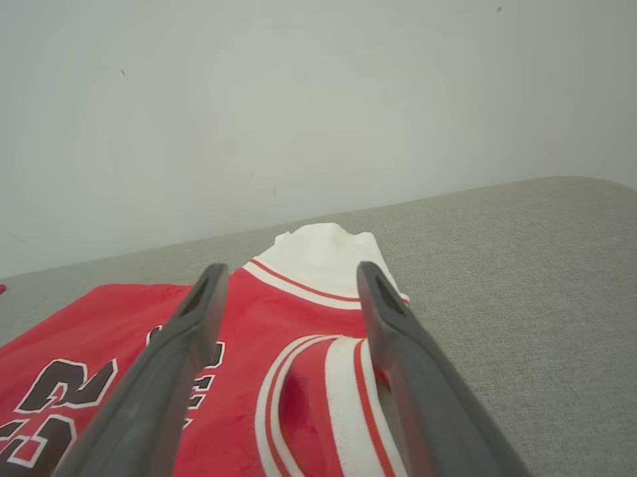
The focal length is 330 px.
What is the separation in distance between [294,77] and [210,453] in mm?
479

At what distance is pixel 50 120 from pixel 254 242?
0.442 meters

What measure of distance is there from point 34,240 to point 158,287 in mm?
526

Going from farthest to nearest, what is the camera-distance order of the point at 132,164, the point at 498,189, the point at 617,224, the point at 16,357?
the point at 132,164
the point at 498,189
the point at 617,224
the point at 16,357

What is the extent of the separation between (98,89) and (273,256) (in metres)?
0.443

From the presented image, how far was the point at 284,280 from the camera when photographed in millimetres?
273

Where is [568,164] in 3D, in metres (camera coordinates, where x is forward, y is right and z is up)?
(0.536, 0.409, 0.121)

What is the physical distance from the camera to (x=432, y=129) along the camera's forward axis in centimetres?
51.6

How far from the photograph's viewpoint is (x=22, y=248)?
0.627 meters

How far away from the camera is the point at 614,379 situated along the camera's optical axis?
17.3 cm

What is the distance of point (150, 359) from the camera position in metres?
0.069

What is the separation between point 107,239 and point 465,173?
67.3cm

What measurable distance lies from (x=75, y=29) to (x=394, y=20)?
0.472 meters

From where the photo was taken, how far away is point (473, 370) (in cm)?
19.2

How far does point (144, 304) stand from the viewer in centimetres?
29.3

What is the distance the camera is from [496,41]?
18.07 inches

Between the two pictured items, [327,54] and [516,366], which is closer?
[516,366]

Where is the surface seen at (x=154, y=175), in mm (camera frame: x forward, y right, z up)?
(554, -287, 110)

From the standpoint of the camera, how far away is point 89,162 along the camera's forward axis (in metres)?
0.544

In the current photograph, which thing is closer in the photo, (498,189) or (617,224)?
(617,224)

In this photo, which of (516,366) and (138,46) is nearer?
(516,366)

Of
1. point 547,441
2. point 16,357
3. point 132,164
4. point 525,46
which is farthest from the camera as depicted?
point 132,164

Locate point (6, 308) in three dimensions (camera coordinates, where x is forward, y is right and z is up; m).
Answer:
(0.368, -0.385, -0.087)
